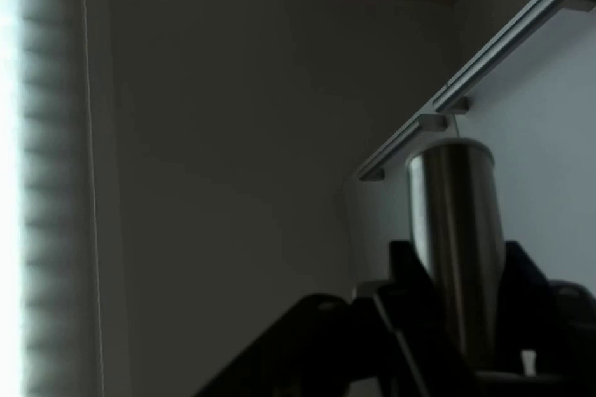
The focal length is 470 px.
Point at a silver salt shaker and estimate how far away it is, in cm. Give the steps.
Position in the image: (458, 213)
Edge pixels: (420, 261), (505, 248)
Apparent size = √((505 - 420)² + (261 - 248)²) = 86 px
Actual size ≈ 2.6 cm
Distance = focal length × actual size / apparent size = 470 × 2.6 / 86 = 14.2 cm
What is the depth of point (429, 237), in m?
0.141
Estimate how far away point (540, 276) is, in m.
0.136
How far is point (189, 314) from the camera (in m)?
0.653
